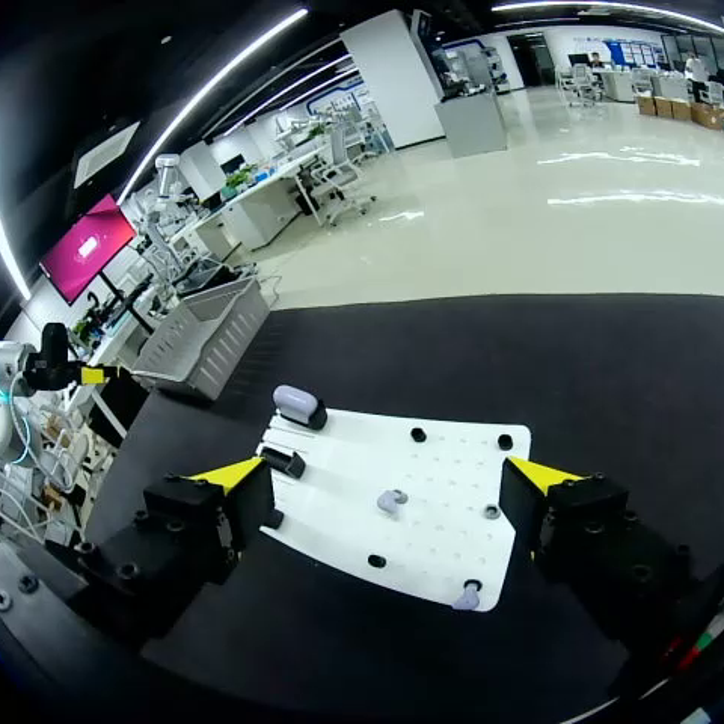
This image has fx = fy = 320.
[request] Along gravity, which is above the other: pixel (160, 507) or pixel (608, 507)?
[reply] Pixel (160, 507).
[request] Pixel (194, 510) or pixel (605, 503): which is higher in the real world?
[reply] Pixel (194, 510).
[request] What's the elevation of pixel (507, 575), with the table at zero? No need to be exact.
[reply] 0 millimetres.
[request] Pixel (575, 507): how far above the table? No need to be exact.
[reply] 180 millimetres.
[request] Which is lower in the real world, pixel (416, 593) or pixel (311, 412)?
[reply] Pixel (416, 593).
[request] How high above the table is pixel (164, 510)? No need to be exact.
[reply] 218 millimetres.
